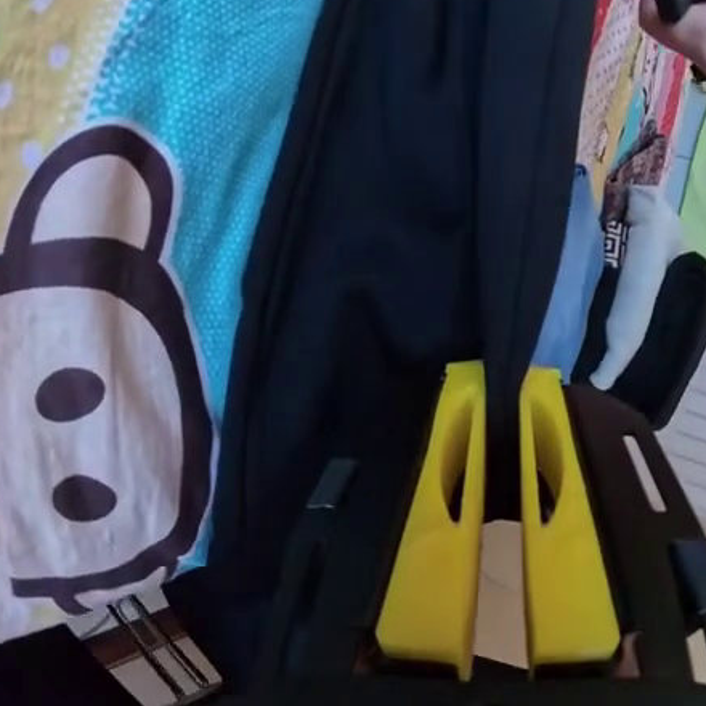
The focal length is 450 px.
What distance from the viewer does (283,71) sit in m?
0.171

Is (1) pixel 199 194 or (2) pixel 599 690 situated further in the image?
(1) pixel 199 194

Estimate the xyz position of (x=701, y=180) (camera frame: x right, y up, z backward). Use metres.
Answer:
(1.340, 0.745, -1.379)

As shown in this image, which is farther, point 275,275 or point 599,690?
point 275,275

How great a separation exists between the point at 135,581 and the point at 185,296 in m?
0.110

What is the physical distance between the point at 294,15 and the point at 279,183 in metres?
0.071

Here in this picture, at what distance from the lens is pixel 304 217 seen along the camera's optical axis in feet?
0.613

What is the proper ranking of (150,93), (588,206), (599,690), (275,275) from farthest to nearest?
(588,206) > (275,275) > (150,93) > (599,690)

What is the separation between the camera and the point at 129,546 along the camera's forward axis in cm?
15.8

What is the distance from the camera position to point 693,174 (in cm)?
139.8

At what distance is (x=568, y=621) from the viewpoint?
0.056m

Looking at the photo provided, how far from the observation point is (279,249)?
190 mm

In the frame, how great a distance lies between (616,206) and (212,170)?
1.998 feet

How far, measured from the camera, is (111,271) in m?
0.143

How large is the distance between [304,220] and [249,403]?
0.255 ft

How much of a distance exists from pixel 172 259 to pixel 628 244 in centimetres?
59.8

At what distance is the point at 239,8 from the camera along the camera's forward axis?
5.69 inches

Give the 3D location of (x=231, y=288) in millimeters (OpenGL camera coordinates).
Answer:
(-51, 26, -189)

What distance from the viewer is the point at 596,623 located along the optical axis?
54 millimetres

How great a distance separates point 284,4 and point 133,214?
0.326ft

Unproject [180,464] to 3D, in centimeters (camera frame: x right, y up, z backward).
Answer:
(-7.0, -4.2, -17.6)

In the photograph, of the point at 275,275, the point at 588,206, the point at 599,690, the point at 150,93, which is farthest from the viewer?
the point at 588,206
